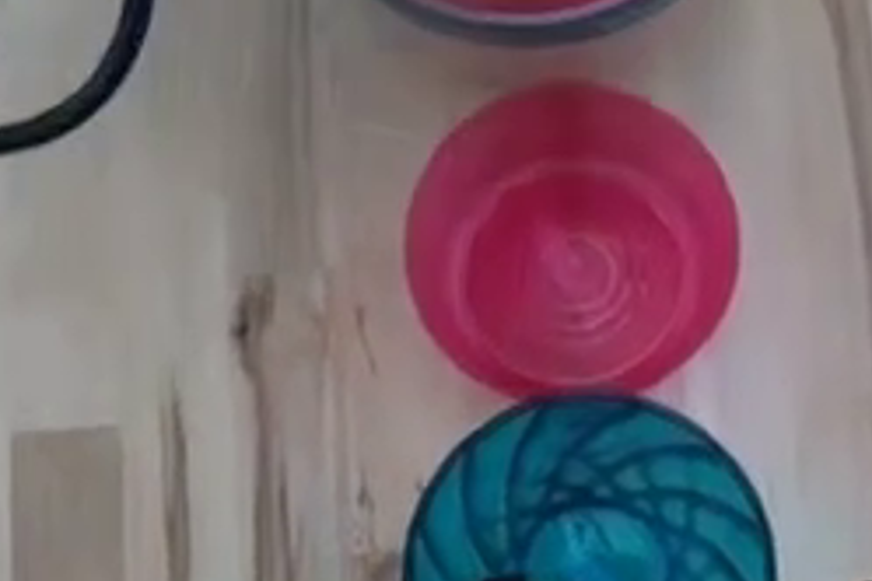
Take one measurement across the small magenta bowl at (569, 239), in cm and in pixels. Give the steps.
True size ≈ 12.8 cm
Edges: (402, 246), (741, 226)
Size in pixels = √((741 − 402)² + (246 − 226)²) = 340 px
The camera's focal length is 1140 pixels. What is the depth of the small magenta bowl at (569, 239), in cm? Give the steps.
Distance from the camera = focal length × true size / size in pixels = 1140 × 12.8 / 340 = 42.9 cm
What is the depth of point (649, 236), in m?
0.435
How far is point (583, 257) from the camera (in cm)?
43.6
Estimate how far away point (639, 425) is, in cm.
28.1
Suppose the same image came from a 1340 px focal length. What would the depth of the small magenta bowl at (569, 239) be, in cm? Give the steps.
Distance from the camera = focal length × true size / size in pixels = 1340 × 12.8 / 340 = 50.4 cm
